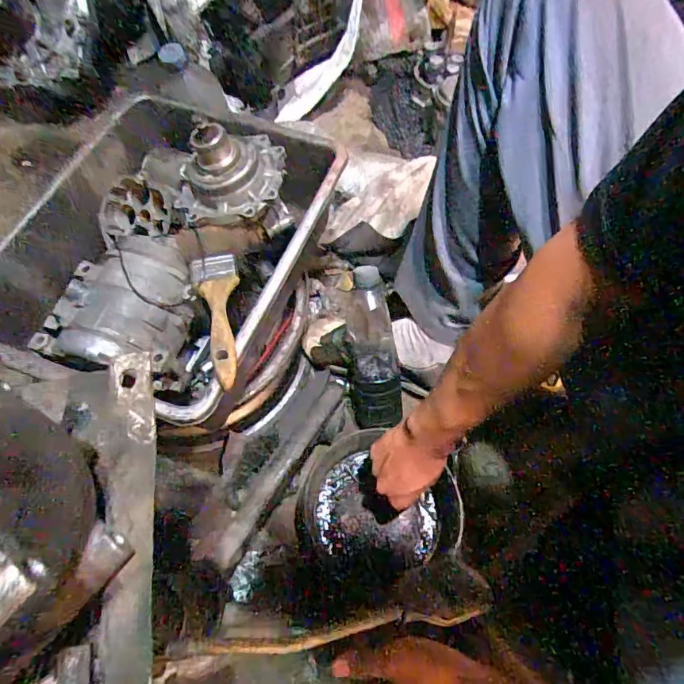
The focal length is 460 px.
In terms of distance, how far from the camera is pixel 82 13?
817 millimetres

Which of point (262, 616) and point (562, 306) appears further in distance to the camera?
point (262, 616)

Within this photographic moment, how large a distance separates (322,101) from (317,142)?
19.39 inches

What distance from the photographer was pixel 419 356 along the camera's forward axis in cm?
63.5

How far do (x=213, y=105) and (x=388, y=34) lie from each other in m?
0.485

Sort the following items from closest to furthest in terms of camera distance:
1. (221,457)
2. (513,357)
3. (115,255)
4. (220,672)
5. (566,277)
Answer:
(566,277) < (513,357) < (115,255) < (220,672) < (221,457)

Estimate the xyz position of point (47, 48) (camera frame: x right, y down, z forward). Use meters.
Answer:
(-0.511, -0.508, 0.793)

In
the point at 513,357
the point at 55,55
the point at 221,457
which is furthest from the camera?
the point at 55,55

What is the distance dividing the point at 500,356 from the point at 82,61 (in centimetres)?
90.1

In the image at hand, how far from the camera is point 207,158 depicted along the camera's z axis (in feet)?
1.554

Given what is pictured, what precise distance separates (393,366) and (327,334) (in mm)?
154

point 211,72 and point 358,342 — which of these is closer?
point 358,342

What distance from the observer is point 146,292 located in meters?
0.460

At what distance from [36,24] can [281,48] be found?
16.61 inches

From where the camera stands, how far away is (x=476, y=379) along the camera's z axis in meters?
0.414

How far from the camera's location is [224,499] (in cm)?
61.6

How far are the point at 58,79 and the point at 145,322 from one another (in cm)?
67.1

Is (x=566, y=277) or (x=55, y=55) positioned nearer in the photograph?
(x=566, y=277)

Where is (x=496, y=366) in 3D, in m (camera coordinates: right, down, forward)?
(0.134, 0.021, 0.397)

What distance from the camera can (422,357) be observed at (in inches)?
24.97

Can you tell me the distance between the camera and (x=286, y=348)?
0.583 meters

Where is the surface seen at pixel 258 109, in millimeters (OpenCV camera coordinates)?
(-176, -488, 963)

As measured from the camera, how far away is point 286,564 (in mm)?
588
